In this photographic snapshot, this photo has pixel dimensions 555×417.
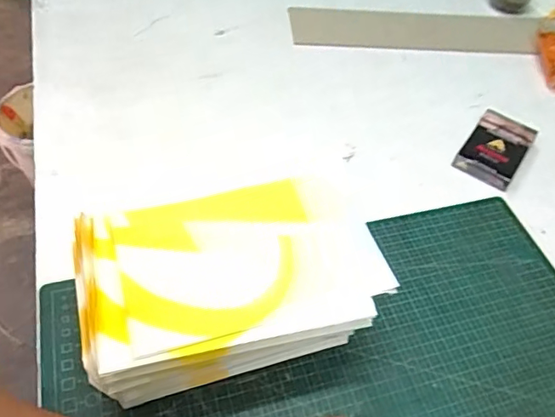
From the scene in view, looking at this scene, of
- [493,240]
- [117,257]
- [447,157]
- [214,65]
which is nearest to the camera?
[117,257]

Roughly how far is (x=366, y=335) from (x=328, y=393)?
0.060 m

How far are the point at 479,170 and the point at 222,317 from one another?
1.168 ft

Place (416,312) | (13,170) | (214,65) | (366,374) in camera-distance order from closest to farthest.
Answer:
(366,374)
(416,312)
(214,65)
(13,170)

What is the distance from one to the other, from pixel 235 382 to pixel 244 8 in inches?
20.27

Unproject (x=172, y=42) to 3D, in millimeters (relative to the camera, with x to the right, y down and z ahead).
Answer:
(-137, -219, 687)

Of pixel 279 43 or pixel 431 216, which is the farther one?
pixel 279 43

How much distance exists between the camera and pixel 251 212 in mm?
388

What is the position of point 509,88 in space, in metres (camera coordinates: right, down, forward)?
(0.296, -0.153, 0.667)

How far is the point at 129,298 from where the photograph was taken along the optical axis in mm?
342

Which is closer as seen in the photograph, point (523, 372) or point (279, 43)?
point (523, 372)

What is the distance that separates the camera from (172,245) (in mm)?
368

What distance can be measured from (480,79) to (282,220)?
1.397ft

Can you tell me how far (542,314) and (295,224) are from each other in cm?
25.0

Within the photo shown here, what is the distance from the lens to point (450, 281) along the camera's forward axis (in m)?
0.480

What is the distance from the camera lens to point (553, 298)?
0.474 metres

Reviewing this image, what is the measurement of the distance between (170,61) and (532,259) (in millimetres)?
473

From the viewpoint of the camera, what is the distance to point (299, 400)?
15.60 inches

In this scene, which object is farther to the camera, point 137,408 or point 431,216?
point 431,216

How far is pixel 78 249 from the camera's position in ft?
1.223

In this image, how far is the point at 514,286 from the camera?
18.88 inches

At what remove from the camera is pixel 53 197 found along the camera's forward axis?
54.6cm

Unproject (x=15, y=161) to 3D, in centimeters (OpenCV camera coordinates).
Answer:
(-68.4, -12.3, 136.3)
